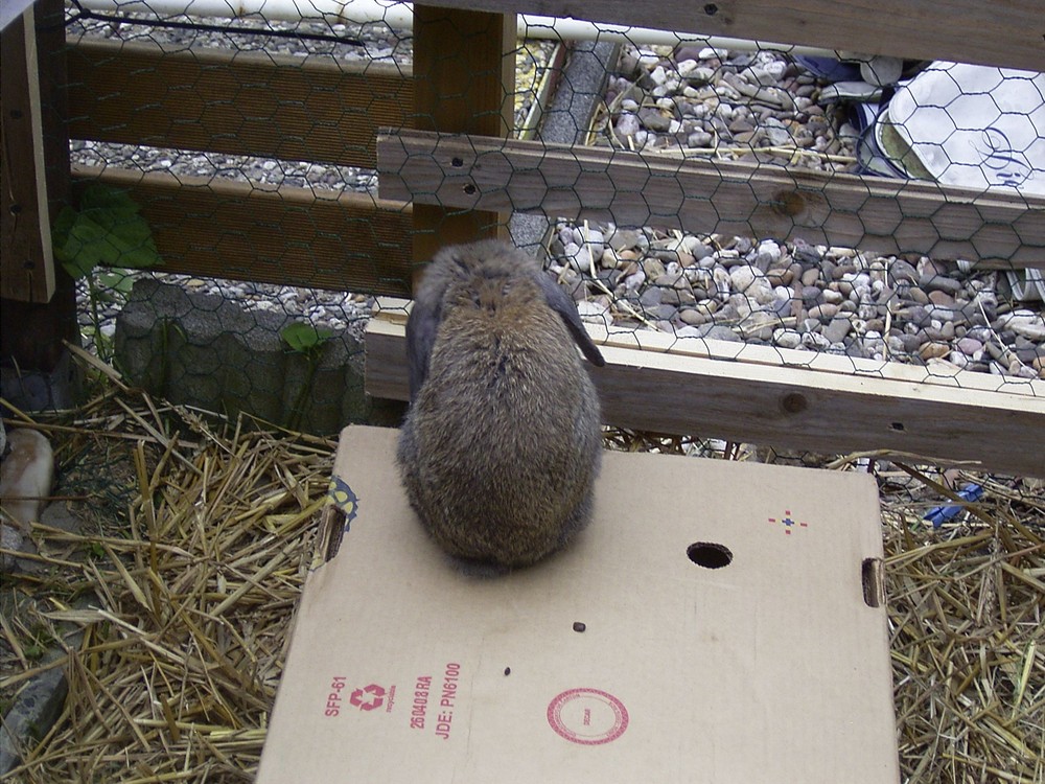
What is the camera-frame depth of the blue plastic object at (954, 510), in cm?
356.6
